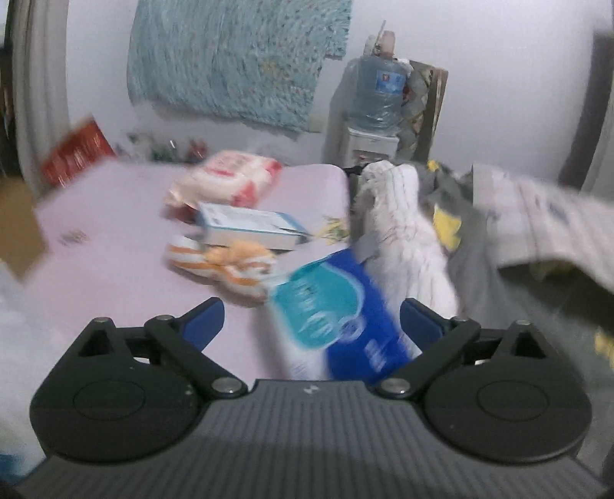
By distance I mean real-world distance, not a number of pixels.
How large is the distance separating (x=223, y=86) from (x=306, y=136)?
0.57m

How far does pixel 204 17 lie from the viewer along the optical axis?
44.12 inches

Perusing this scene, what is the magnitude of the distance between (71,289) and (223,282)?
8.56 inches

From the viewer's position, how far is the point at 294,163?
5.296ft

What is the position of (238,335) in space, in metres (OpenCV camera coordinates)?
(-0.068, 0.077, 0.247)

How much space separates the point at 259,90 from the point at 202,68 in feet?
1.24

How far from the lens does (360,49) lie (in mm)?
1232

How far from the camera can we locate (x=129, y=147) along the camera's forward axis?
1499mm

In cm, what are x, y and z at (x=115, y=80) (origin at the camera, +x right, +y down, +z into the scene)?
(-121.2, -104.7, 119.1)

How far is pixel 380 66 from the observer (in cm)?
113.6

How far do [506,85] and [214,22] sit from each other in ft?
5.73

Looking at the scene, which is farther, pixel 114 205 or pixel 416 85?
pixel 416 85

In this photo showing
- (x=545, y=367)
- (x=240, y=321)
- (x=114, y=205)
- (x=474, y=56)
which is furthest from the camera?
(x=474, y=56)

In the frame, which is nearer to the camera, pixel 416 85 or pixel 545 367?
pixel 545 367

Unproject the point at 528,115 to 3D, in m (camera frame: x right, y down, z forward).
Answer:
(1.379, -0.867, 1.281)

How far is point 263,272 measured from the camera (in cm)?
26.7

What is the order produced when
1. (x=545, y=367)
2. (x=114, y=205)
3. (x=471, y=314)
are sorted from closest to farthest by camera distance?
(x=545, y=367) < (x=471, y=314) < (x=114, y=205)

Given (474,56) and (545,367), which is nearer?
(545,367)

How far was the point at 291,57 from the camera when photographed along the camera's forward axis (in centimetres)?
127.6

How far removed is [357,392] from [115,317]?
29.2cm

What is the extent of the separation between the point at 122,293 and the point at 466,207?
1.459ft

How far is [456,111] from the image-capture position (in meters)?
1.35

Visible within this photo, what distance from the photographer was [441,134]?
143.5 centimetres
